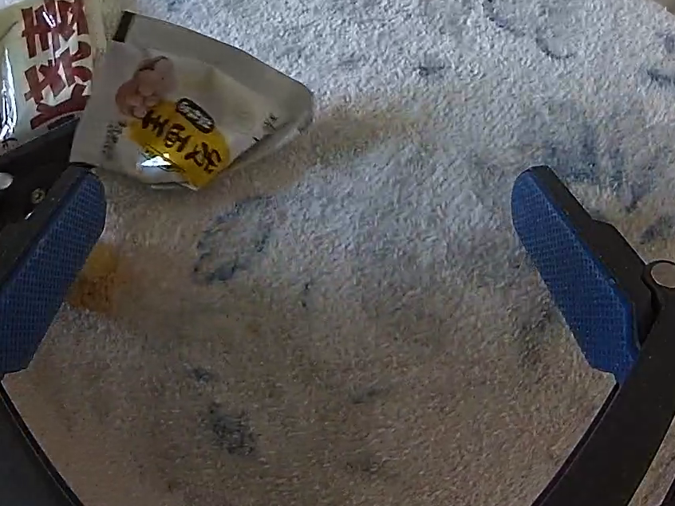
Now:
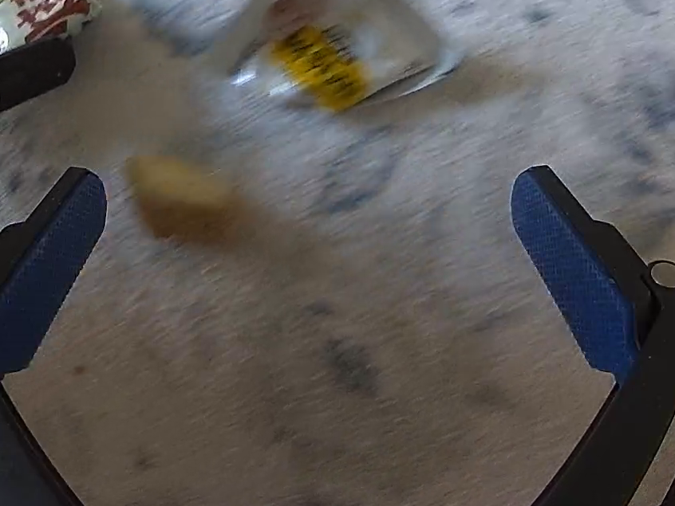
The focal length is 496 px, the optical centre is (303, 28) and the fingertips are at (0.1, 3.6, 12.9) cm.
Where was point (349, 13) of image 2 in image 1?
[198, 85]
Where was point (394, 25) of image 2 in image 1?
[245, 92]
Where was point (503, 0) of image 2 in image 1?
[394, 51]
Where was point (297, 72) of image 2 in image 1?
[158, 148]
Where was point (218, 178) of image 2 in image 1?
[103, 245]
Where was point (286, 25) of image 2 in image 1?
[138, 105]
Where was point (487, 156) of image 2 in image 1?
[364, 227]
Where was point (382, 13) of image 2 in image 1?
[230, 82]
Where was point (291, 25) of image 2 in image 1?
[144, 104]
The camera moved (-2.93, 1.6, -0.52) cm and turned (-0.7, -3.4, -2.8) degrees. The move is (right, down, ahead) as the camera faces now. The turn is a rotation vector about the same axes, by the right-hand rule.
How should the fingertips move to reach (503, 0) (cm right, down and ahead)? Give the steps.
In image 1: (394, 51)
Lens distortion: too large to triangulate
Depth ≈ 15.3 cm
Right of the camera ≈ 6.5 cm
Down from the camera ≈ -0.9 cm
From the fingertips = (right, down, depth) - fingertips = (6.5, -0.9, 15.3) - (0.1, 3.6, 12.9) = (6.4, -4.5, 2.4) cm
Would closing now pinch that exact spot? no
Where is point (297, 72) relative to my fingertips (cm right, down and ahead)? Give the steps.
In image 1: (158, 148)
Lens distortion: small
With the camera's turn undone = (158, 148) rotated by (0.7, 3.4, 2.8) degrees = (184, 133)
Disparity in x = 184 - 297 = -113 px
Pixels from centre = 184 - 303 = -119 px
Depth = (focal length · move right - pixels from centre · move ahead) / disparity = (496 · (-2.93) - (-119) · (-0.52)) / (-113) = (-1453.28 - 61.88) / (-113) = -1515.16 / (-113) = 13.4 cm
Right of the camera = (x - centre x) · depth / focal length = (297 - 303) · 13.4 / 496 = -0.2 cm
Down from the camera = (y - centre y) · depth / focal length = (72 - 28) · 13.4 / 496 = 1.2 cm
From the fingertips = (right, down, depth) - fingertips = (-0.2, 1.2, 13.4) - (0.1, 3.6, 12.9) = (-0.3, -2.4, 0.5) cm
Would closing now pinch that exact spot? no
